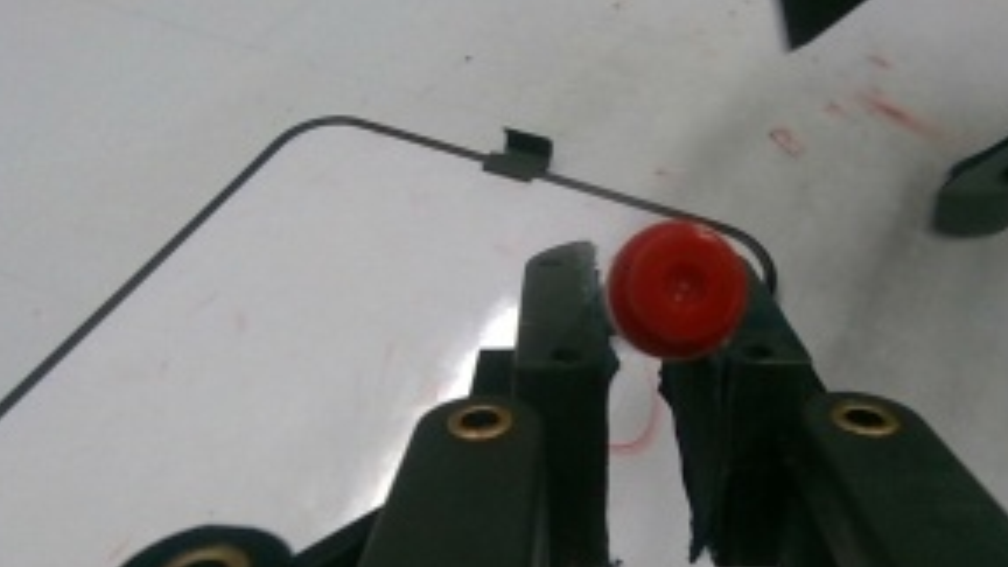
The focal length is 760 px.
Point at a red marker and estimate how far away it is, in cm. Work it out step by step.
Pixel: (680, 292)
Endpoints: (610, 290), (747, 290)
Apparent size = 747 - 610 = 137 px
Physical size ≈ 1.5 cm
Depth = focal length · physical size / apparent size = 760 · 1.5 / 137 = 8.3 cm
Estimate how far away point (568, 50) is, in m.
0.28
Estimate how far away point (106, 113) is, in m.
0.25
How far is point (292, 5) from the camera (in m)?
0.30
